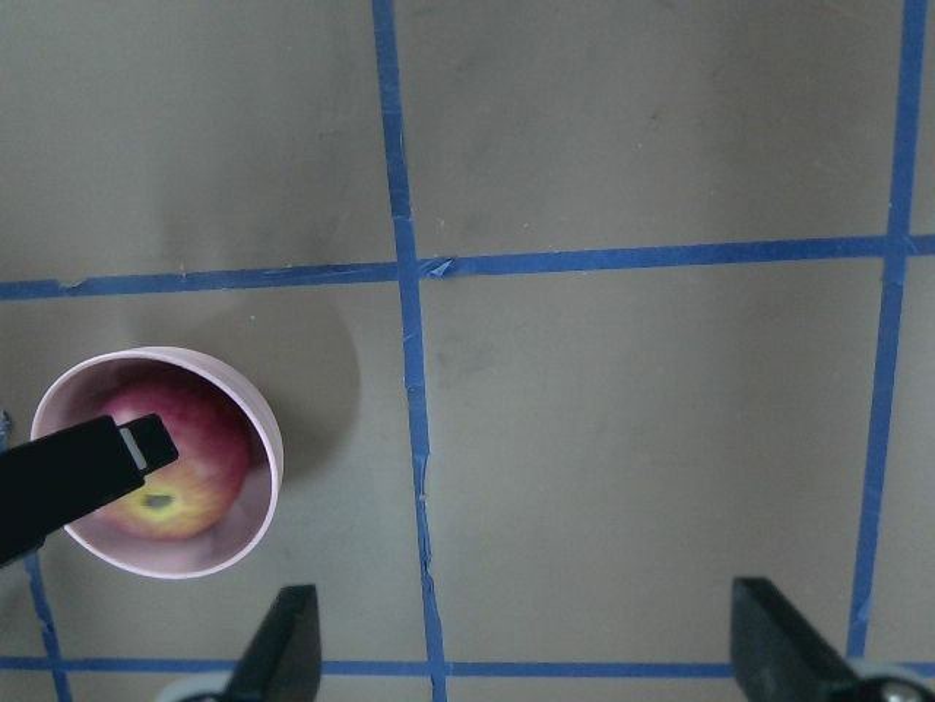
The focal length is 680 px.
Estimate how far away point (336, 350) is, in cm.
35.4
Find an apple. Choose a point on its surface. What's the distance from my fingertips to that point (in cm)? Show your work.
Where the fingertips would meet: pixel (521, 597), depth ~ 16.0 cm
Apple: pixel (183, 497), depth ~ 30.9 cm
Ahead = object depth - fingertip depth = 30.9 - 16.0 = 14.9 cm
Right of the fingertips ~ -14.3 cm
Down from the fingertips ~ 0.8 cm
Straight-line distance = sqrt(ahead**2 + right**2 + down**2) = sqrt(14.9**2 + (-14.3)**2 + 0.8**2) = 20.7 cm
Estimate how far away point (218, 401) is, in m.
0.327
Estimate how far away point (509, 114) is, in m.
0.317
